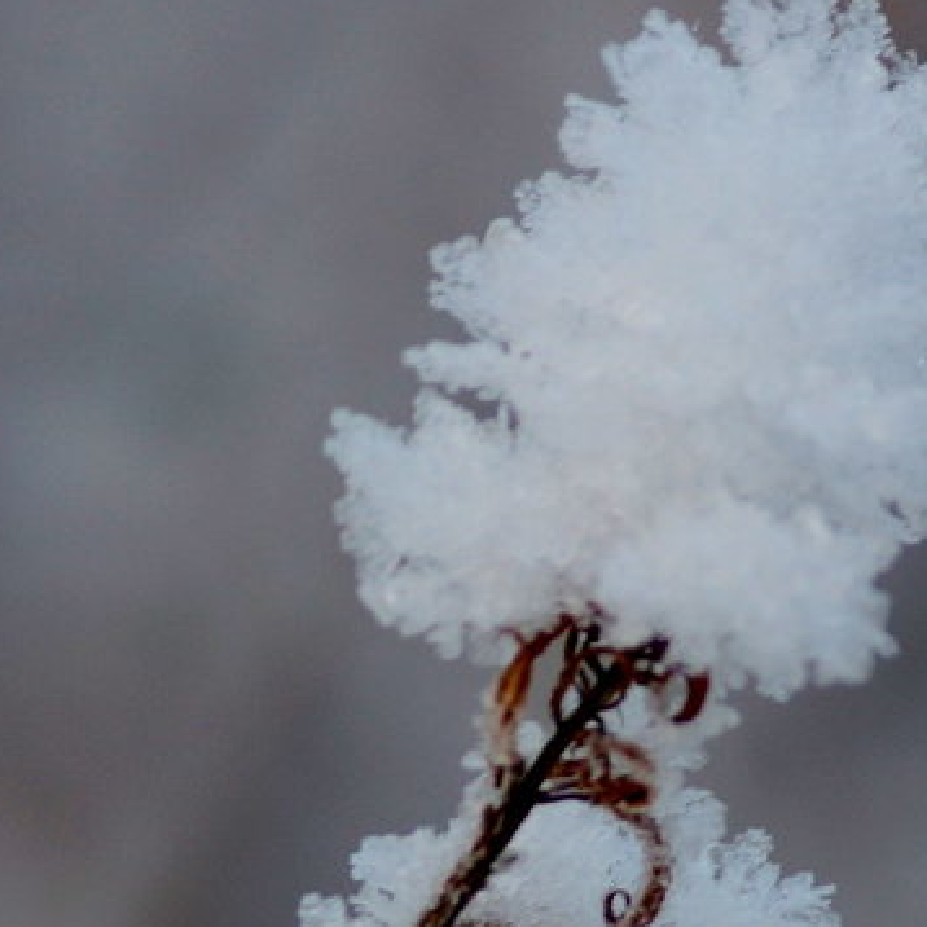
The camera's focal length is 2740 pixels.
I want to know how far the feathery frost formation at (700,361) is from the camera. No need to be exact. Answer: The distance from the camera to the feathery frost formation at (700,361) is 11cm.
